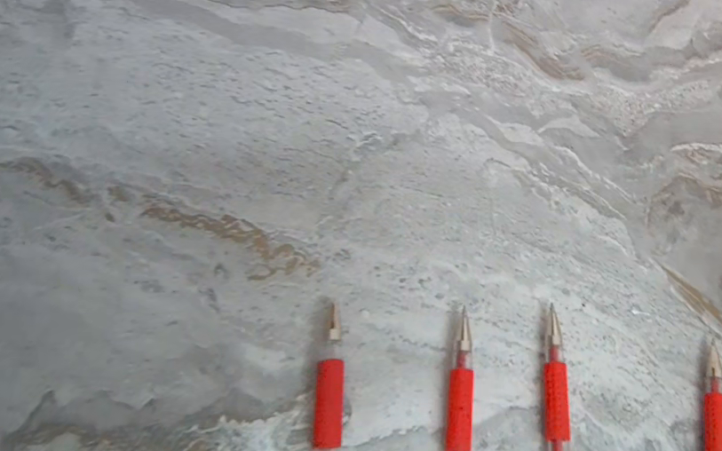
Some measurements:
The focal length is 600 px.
(1) What's the depth to the spot at pixel (31,235)? Use m. Answer in JSON.
Solution: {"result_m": 0.264}
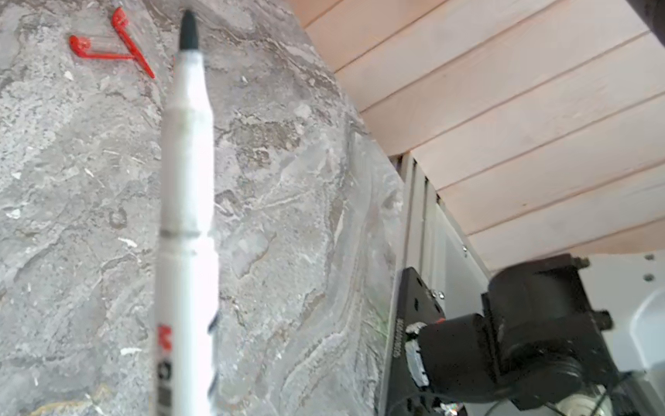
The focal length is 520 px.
(2) What's the depth to the spot at pixel (462,200)? Use m. Answer in JSON.
Solution: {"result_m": 0.782}
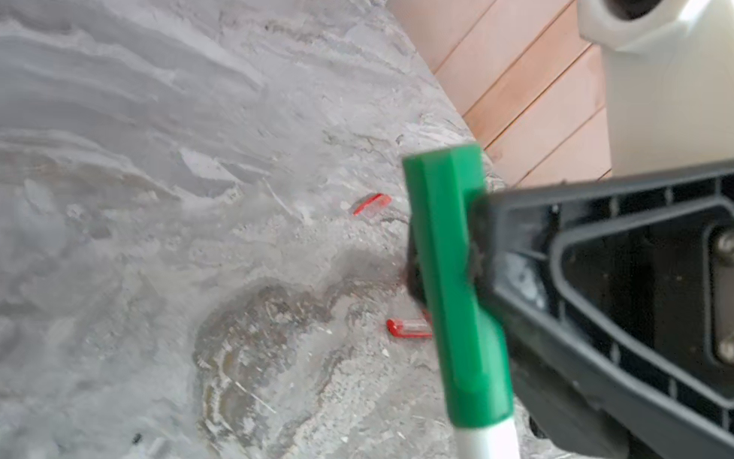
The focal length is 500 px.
(3) What's the depth to the spot at pixel (291,334)? Use m. Answer in JSON.
Solution: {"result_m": 0.319}
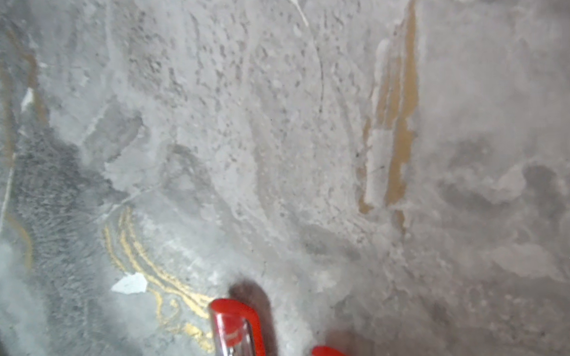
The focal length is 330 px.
(4) What's the depth to the spot at pixel (281,143)? Use m. Answer in JSON.
Solution: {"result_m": 0.094}
